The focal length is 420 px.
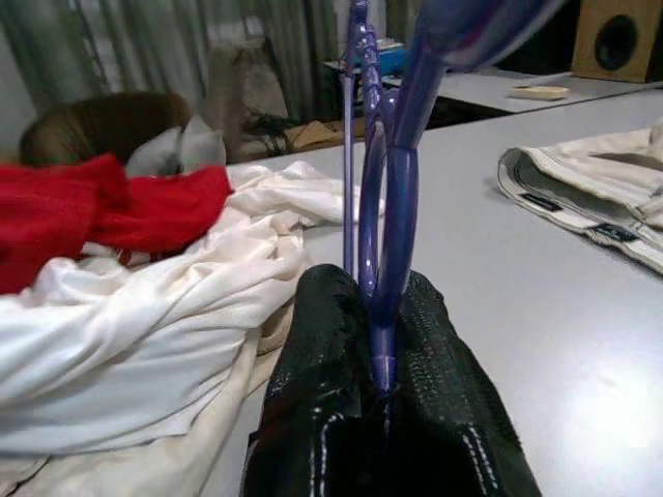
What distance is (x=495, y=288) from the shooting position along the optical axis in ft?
1.083

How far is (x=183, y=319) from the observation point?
19.7 centimetres

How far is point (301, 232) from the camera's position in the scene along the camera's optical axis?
44.1 cm

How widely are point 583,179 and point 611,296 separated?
164 millimetres

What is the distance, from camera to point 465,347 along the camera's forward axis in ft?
0.222

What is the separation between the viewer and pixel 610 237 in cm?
36.5

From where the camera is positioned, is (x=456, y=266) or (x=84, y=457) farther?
(x=456, y=266)

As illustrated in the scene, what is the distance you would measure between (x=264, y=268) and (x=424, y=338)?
19.7 cm

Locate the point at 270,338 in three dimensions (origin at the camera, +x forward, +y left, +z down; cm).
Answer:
(26.7, 3.8, 5.8)

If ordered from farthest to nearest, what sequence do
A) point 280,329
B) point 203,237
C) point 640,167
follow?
point 640,167 > point 203,237 > point 280,329

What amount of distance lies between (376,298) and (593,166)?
1.579ft

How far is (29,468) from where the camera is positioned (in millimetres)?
173

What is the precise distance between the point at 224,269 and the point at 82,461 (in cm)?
10.6

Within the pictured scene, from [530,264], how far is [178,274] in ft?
0.929

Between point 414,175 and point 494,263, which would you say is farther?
point 494,263

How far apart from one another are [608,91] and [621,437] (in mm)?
875

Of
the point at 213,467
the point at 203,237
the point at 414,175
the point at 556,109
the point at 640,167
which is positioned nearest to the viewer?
the point at 414,175

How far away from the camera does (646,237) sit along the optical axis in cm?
35.9

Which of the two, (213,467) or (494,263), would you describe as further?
(494,263)

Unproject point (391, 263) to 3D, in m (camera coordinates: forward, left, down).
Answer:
(0.068, -0.010, 0.003)

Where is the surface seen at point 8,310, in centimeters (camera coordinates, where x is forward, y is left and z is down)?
(16.9, 13.1, 2.6)

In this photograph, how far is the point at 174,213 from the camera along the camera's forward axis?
13.86 inches

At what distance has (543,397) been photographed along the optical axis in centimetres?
23.8
